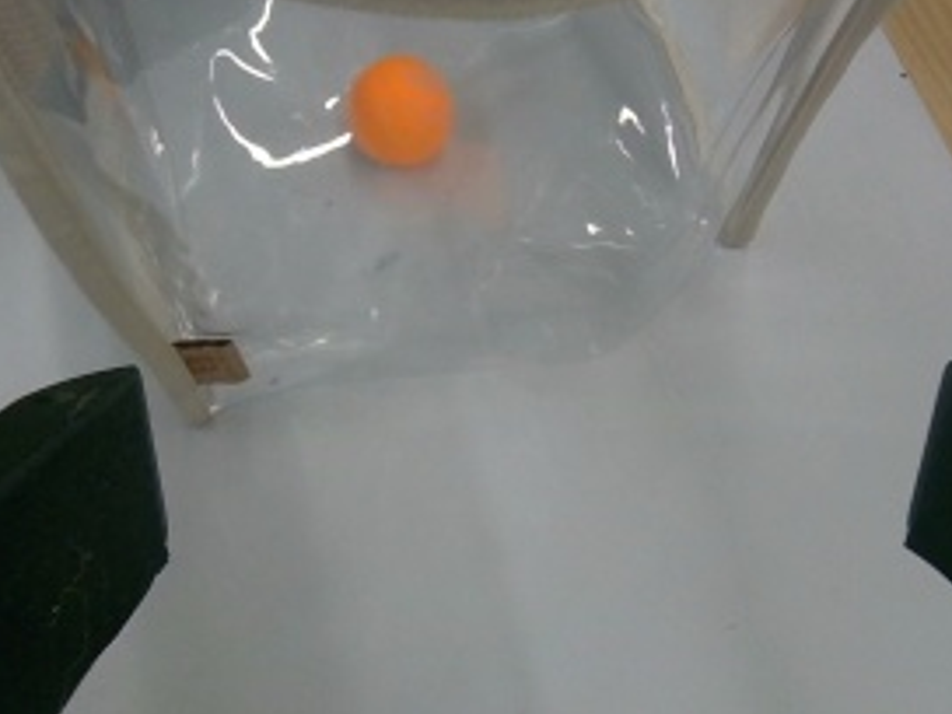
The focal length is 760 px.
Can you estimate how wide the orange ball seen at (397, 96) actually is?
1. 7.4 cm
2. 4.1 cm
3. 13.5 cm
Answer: 2. 4.1 cm
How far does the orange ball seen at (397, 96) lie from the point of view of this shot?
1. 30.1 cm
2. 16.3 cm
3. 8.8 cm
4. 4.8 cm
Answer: 1. 30.1 cm
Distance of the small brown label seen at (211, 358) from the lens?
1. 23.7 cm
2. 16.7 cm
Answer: 1. 23.7 cm
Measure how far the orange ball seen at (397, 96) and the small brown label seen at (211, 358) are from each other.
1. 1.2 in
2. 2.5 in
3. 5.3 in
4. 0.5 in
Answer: 3. 5.3 in
